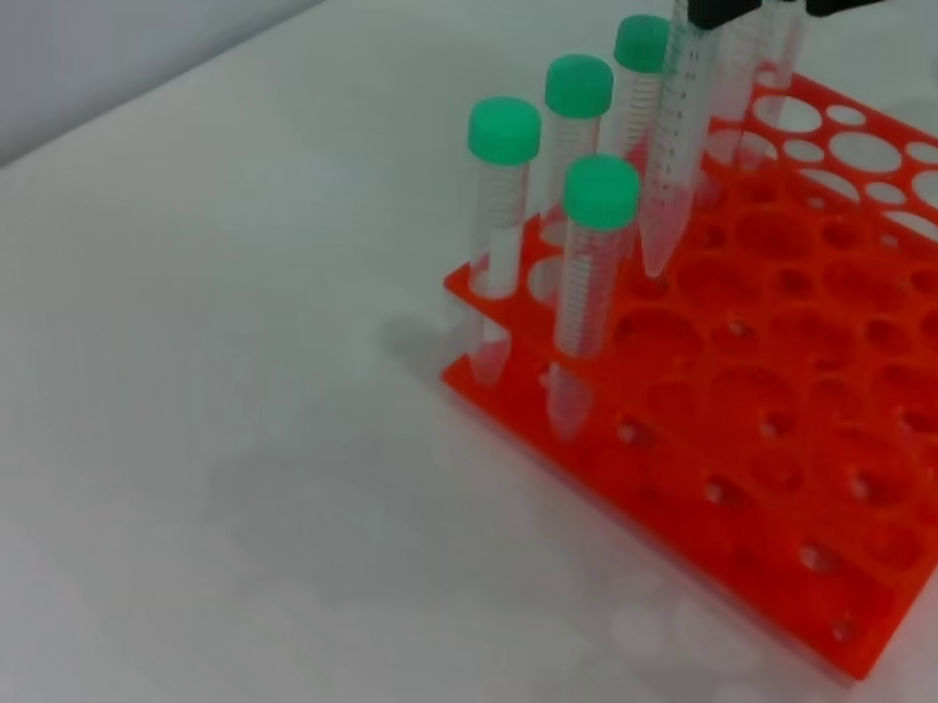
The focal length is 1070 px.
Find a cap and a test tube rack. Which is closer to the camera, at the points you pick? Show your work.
Cap: pixel (602, 184), depth ≈ 28.3 cm
Test tube rack: pixel (874, 300), depth ≈ 38.0 cm
Compare the depths: 28.3 < 38.0
Closer: cap
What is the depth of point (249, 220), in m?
0.432
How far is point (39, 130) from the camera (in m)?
0.462
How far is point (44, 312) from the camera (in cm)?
38.5
